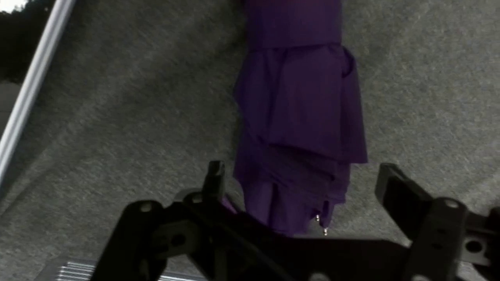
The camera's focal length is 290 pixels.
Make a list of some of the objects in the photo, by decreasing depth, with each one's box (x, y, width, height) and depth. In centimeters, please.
- silver metal rod: [0, 0, 76, 187]; 13.2 cm
- purple folded umbrella: [234, 0, 133, 235]; 12.5 cm

